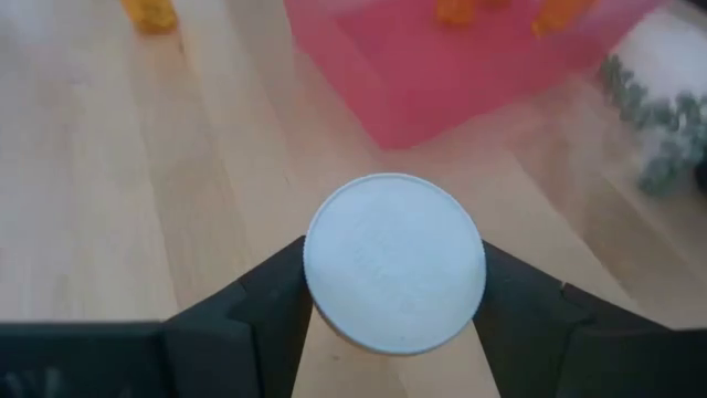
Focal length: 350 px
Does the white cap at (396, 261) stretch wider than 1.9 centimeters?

Yes.

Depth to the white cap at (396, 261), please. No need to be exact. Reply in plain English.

In this image, the depth of the white cap at (396, 261) is roughly 9 centimeters.

